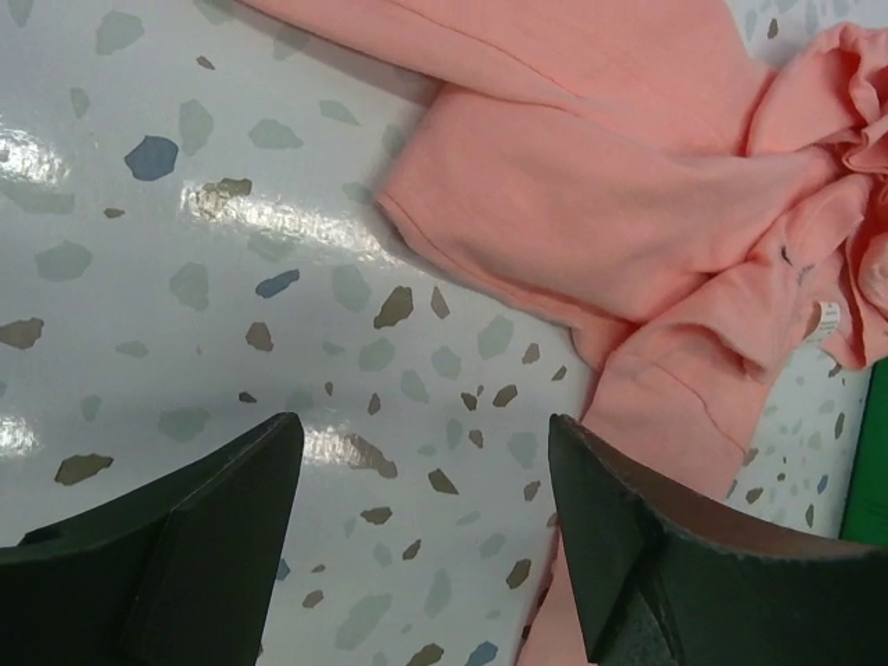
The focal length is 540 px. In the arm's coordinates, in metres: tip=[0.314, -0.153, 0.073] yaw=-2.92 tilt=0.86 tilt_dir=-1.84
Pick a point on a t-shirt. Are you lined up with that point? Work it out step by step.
T-shirt: pixel (623, 208)
Going straight down, the gripper lands at: (346, 384)
Gap right in the picture ≈ 0.099 m
Gap up in the picture ≈ 0.068 m
Picture right, in the arm's axes = (cos(yaw), sin(yaw)) = (cos(-2.92), sin(-2.92)) = (-0.976, -0.220)
Picture up, in the arm's axes = (-sin(yaw), cos(yaw)) = (0.220, -0.976)
Move = gap right × picture right + gap up × picture up = 0.099 × (-0.976, -0.220) + 0.068 × (0.220, -0.976) = (-0.082, -0.088) m
New position = tip + move = (0.314, -0.153) + (-0.082, -0.088) = (0.232, -0.241) m
Length of the move = √((-0.082)² + (-0.088)²) = 0.120 m
Lined up (within 0.02 m)? 0.120 ≥ 0.02, so no
